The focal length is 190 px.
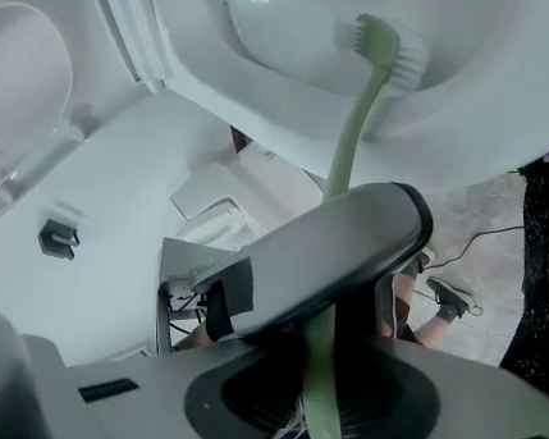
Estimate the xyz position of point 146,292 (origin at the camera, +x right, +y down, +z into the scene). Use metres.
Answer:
(-1.288, 0.679, 1.741)

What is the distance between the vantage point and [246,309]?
0.220 ft

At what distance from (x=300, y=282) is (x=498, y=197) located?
2.395ft

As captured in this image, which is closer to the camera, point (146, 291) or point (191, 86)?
point (191, 86)

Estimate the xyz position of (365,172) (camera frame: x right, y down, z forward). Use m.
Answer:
(0.073, -0.040, 0.144)

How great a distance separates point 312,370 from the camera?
7.9 centimetres

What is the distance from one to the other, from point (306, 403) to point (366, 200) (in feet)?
0.34

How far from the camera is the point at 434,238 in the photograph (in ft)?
2.19

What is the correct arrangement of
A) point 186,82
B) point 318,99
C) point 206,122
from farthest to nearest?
point 206,122
point 186,82
point 318,99

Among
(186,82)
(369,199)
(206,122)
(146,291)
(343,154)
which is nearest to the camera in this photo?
(369,199)

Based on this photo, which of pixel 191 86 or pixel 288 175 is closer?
pixel 191 86

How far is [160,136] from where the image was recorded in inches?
34.86

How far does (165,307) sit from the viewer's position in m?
0.10

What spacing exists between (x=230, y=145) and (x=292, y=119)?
1256 mm

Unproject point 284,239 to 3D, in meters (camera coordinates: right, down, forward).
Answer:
(0.003, 0.007, 0.067)

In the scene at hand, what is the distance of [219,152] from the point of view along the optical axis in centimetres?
130.1

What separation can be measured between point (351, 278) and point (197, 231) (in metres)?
1.06

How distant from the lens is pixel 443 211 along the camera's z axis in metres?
0.56

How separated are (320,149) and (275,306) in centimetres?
15.1

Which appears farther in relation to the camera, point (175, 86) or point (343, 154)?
point (175, 86)

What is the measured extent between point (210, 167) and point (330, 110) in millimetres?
985

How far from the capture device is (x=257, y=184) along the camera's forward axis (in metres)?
1.10

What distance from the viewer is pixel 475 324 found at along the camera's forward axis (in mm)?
700
